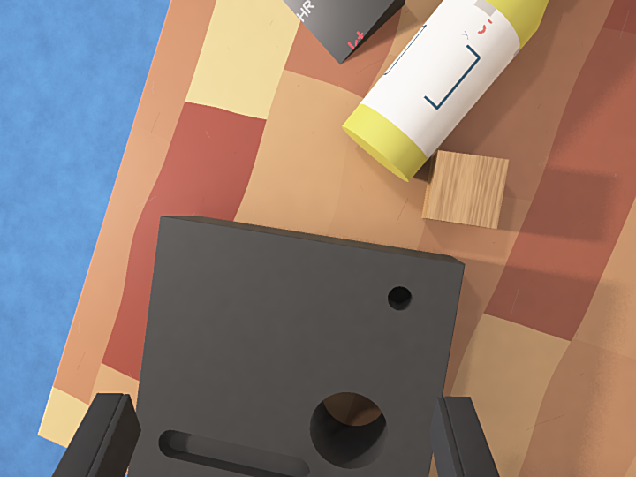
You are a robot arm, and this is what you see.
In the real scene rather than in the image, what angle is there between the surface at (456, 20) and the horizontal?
22°
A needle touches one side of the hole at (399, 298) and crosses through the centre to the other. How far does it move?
1.2 cm
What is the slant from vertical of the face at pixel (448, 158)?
90°
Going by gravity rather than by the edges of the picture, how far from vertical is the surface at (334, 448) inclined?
0°
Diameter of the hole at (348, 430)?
4.0 cm
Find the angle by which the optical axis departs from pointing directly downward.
8°
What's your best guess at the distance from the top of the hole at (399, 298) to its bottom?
2.2 cm
